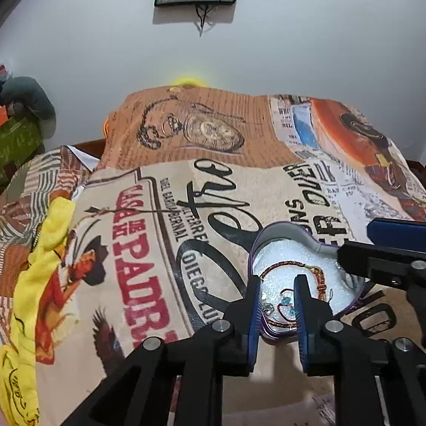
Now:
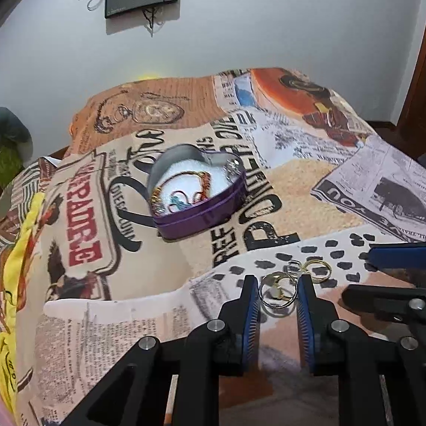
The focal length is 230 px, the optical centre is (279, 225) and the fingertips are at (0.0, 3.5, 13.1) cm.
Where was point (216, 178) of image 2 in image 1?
[329, 277]
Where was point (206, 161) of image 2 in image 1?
[314, 248]
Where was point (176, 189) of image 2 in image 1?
[285, 285]
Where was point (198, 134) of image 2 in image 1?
[282, 191]
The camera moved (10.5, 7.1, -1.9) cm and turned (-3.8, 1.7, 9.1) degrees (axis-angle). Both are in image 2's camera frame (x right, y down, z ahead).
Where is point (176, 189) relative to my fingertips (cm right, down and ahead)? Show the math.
Match in image 1: (285, 285)
Lens distortion: too large to triangulate
Depth by eye ≈ 20.4 cm
Right of the camera ≈ -9.9 cm
Down from the camera ≈ -3.4 cm
Offset = (right, down, depth) - fingertips = (-9.9, -3.4, 20.4) - (0.0, 3.5, 13.1) = (-9.9, -6.9, 7.3) cm
Between the fingers? no
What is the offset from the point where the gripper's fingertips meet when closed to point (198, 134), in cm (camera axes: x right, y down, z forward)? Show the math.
Match in image 1: (282, 191)
Lens distortion: too large to triangulate
Depth by eye ≈ 30.4 cm
Right of the camera ≈ -11.8 cm
Down from the camera ≈ -13.2 cm
Offset = (right, down, depth) - fingertips = (-11.8, -13.2, 30.4) - (0.0, 3.5, 13.1) = (-11.8, -16.7, 17.3) cm
Between the fingers? no
